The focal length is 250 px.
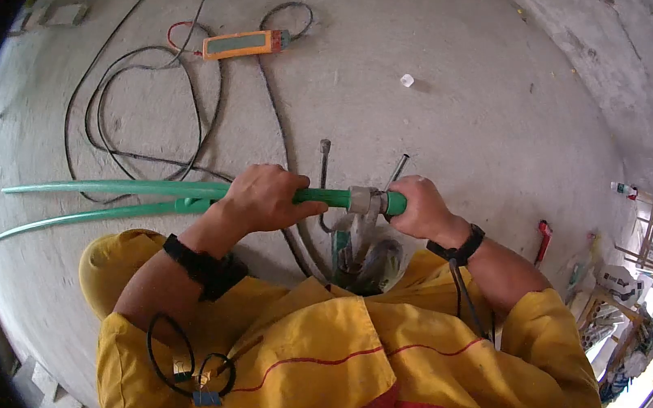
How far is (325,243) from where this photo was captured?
1.956ft

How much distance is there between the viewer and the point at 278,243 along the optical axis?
0.595 meters

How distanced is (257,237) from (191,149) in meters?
0.263

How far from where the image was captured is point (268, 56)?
19.15 inches

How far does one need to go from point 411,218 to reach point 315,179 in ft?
0.916

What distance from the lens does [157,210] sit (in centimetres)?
51.8

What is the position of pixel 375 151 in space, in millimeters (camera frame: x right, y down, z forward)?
(113, -122, 569)

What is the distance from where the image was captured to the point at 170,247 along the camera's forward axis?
268 millimetres

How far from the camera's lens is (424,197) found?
1.111 ft

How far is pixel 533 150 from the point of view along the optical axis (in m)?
0.624

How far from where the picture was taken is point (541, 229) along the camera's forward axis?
0.688 m

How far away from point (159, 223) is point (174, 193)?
0.345ft

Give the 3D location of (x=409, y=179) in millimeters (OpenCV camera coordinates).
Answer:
(124, -37, 359)

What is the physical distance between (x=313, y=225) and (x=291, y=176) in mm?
274

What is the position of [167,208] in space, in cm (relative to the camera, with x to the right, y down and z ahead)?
(-38.6, 1.2, 51.8)

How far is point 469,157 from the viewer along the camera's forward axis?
2.000 ft

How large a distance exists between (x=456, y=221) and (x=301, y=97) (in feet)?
1.341
